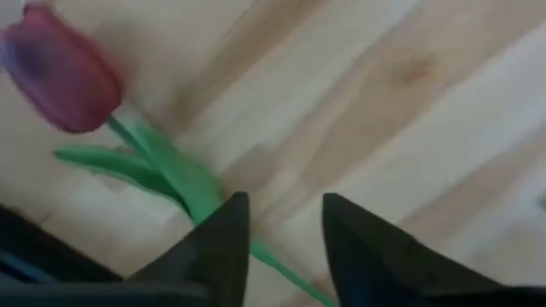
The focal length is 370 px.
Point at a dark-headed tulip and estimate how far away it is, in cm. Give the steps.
Position in the image: (65, 76)
Edge pixels: (26, 97), (91, 41)
Apparent span = sqrt((91 - 26)**2 + (97 - 41)**2) = 86 px
Real span ~ 2.9 cm
Depth = focal length * real span / apparent span = 370 * 2.9 / 86 = 12.5 cm
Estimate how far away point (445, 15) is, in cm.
14.2
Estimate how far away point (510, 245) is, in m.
0.202
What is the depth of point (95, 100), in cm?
12.9
